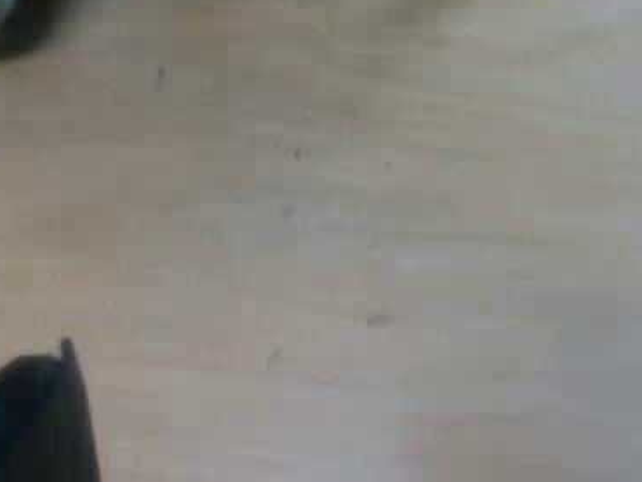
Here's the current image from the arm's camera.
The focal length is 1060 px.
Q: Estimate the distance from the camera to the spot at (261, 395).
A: Close to 27.8cm.
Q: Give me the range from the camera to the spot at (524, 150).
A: I'd say 28.4cm.
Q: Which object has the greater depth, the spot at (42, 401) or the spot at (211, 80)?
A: The more distant is the spot at (211, 80).
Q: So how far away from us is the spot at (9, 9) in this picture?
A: About 33.2cm.
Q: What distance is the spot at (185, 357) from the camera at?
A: It's 28.6cm away.
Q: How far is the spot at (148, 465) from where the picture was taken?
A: It's roughly 27.9cm from the lens.
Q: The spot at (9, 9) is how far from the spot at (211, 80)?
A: Straight line: 7.0cm.
